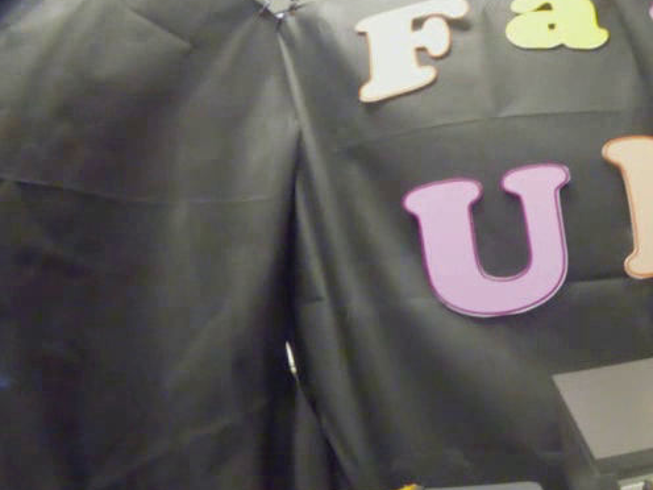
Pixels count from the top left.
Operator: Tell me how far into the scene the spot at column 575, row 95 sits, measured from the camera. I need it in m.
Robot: approximately 0.688m
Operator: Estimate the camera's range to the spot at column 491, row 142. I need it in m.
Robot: approximately 0.738m
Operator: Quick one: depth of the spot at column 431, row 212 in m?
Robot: approximately 0.758m
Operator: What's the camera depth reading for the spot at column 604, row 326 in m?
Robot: approximately 0.589m
